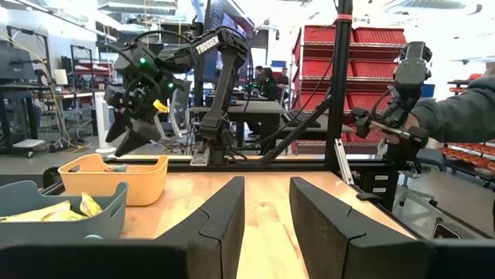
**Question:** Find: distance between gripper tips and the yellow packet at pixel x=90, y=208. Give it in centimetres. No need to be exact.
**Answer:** The fingertips are 42 cm from the yellow packet at pixel x=90, y=208.

